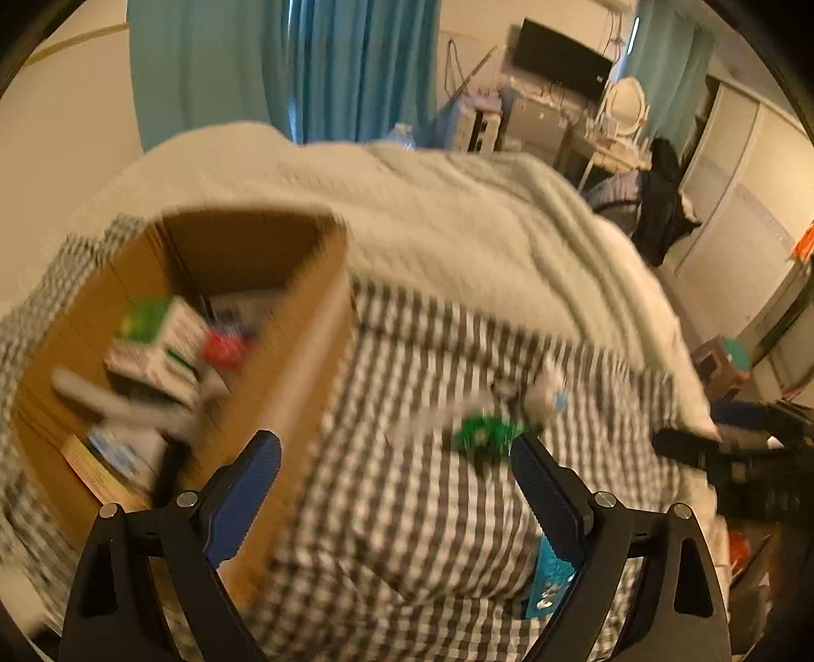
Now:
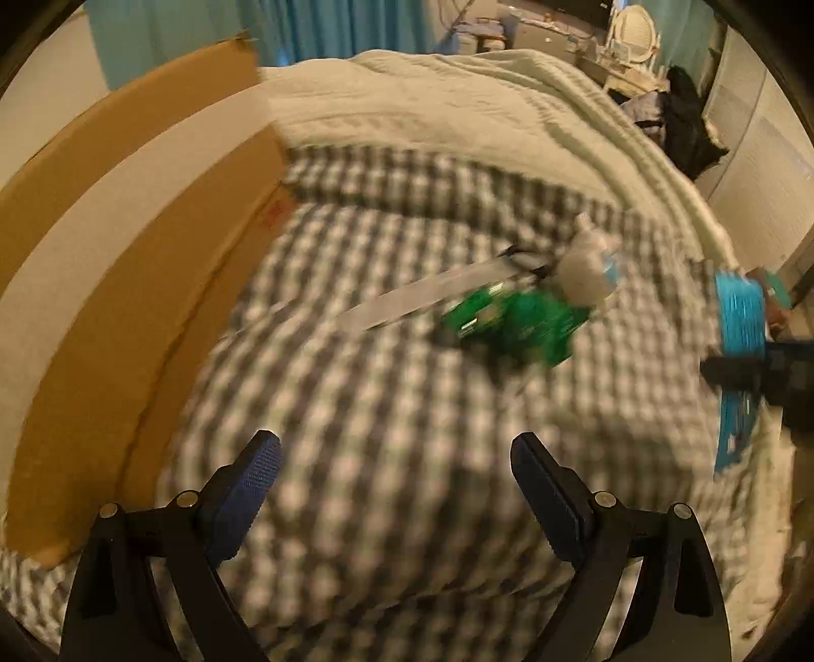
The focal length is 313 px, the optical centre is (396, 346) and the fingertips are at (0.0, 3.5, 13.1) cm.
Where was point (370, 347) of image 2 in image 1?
[409, 454]
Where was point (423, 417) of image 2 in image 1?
[439, 496]
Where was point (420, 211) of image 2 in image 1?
[438, 349]
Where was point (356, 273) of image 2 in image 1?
[395, 398]
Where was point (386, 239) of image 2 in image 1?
[415, 371]
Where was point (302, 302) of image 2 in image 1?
[362, 419]
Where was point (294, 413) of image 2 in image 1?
[375, 497]
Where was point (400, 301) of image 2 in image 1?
[425, 421]
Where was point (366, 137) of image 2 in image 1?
[398, 276]
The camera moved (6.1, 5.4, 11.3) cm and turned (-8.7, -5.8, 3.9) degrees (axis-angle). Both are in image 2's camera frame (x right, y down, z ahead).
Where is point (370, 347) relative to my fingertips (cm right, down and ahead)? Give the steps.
Match in image 1: (409, 454)
Lens distortion: small
Corrected for the turn = (409, 454) rotated by (8.7, 5.8, -3.9) degrees = (445, 402)
Disparity in x = 445 − 370 = 75 px
Pixels from centre = 445 − 396 = 49 px
Depth = (focal length × move right − pixels from centre × move ahead) / disparity = (313 × 6.1 − 49 × 11.3) / 75 = (1909.3 − 553.7) / 75 = 1355.6 / 75 = 18.1 cm
Right of the camera = (x − centre x) × depth / focal length = (370 − 396) × 18.1 / 313 = -1.5 cm
Down from the camera = (y − centre y) × depth / focal length = (347 − 346) × 18.1 / 313 = 0.1 cm
From the fingertips = (right, down, depth) − fingertips = (-1.5, 0.1, 18.1) − (0.0, 3.5, 13.1) = (-1.5, -3.4, 5.0) cm
Is that point where the fingertips would close? no
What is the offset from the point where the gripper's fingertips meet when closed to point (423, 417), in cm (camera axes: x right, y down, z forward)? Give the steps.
Match in image 1: (439, 496)
Lens distortion: too large to triangulate
Estimated depth ≈ 14.5 cm
Right of the camera = (x − centre x) × depth / focal length = (423 − 396) × 14.5 / 313 = 1.3 cm
Down from the camera = (y − centre y) × depth / focal length = (417 − 346) × 14.5 / 313 = 3.3 cm
From the fingertips = (right, down, depth) − fingertips = (1.3, 3.3, 14.5) − (0.0, 3.5, 13.1) = (1.3, -0.2, 1.4) cm
Is that point where the fingertips would close? maybe
